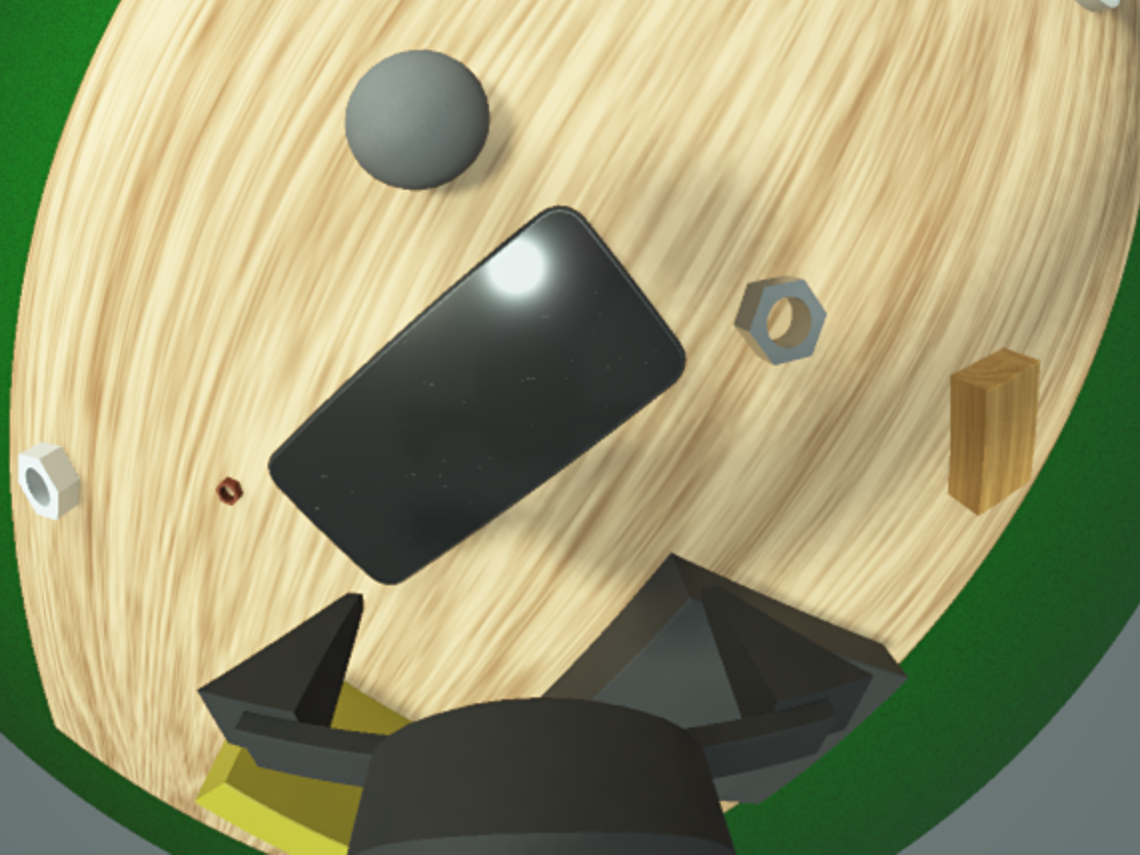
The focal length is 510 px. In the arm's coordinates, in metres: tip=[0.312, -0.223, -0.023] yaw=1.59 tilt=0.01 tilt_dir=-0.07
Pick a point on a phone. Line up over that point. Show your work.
Phone: at (480, 398)
Going straight down, the gripper lands at: (531, 505)
Gap right in the picture: about -0.016 m
Gap up in the picture: about 0.043 m
Picture right, in the arm's axes = (cos(yaw), sin(yaw)) = (cos(1.59), sin(1.59)) = (-0.019, 1.000)
Picture up, in the arm's axes = (-sin(yaw), cos(yaw)) = (-1.000, -0.019)
Move = gap right * picture right + gap up * picture up = -0.016 * (-0.019, 1.000) + 0.043 * (-1.000, -0.019) = (-0.043, -0.017) m
New position = tip + move = (0.312, -0.223) + (-0.043, -0.017) = (0.269, -0.240) m
Length of the move = sqrt((-0.043)^2 + (-0.017)^2) = 0.046 m
Lined up already (within 0.02 m)? 0.046 >= 0.02, so no
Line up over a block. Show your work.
Block: at (993, 428)
Going straight down, the gripper lands at: (531, 505)
Gap right in the picture: about 0.187 m
Gap up in the picture: about 0.030 m
Picture right, in the arm's axes = (cos(yaw), sin(yaw)) = (cos(1.59), sin(1.59)) = (-0.019, 1.000)
Picture up, in the arm's axes = (-sin(yaw), cos(yaw)) = (-1.000, -0.019)
Move = gap right * picture right + gap up * picture up = 0.187 * (-0.019, 1.000) + 0.030 * (-1.000, -0.019) = (-0.034, 0.186) m
New position = tip + move = (0.312, -0.223) + (-0.034, 0.186) = (0.278, -0.037) m
Length of the move = sqrt((-0.034)^2 + 0.186^2) = 0.189 m
Lined up already (within 0.02 m)? 0.189 >= 0.02, so no
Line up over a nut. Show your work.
Nut: at (799, 324)
Going straight down, the gripper lands at: (531, 505)
Gap right in the picture: about 0.090 m
Gap up in the picture: about 0.066 m
Picture right, in the arm's axes = (cos(yaw), sin(yaw)) = (cos(1.59), sin(1.59)) = (-0.019, 1.000)
Picture up, in the arm's axes = (-sin(yaw), cos(yaw)) = (-1.000, -0.019)
Move = gap right * picture right + gap up * picture up = 0.090 * (-0.019, 1.000) + 0.066 * (-1.000, -0.019) = (-0.068, 0.089) m
New position = tip + move = (0.312, -0.223) + (-0.068, 0.089) = (0.244, -0.134) m
Length of the move = sqrt((-0.068)^2 + 0.089^2) = 0.112 m
Lined up already (within 0.02 m)? 0.112 >= 0.02, so no
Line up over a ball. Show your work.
Ball: at (418, 120)
Going straight down, the gripper lands at: (531, 505)
Gap right in the picture: about -0.027 m
Gap up in the picture: about 0.121 m
Picture right, in the arm's axes = (cos(yaw), sin(yaw)) = (cos(1.59), sin(1.59)) = (-0.019, 1.000)
Picture up, in the arm's axes = (-sin(yaw), cos(yaw)) = (-1.000, -0.019)
Move = gap right * picture right + gap up * picture up = -0.027 * (-0.019, 1.000) + 0.121 * (-1.000, -0.019) = (-0.120, -0.029) m
New position = tip + move = (0.312, -0.223) + (-0.120, -0.029) = (0.192, -0.252) m
Length of the move = sqrt((-0.120)^2 + (-0.029)^2) = 0.123 m
Lined up already (within 0.02 m)? 0.123 >= 0.02, so no
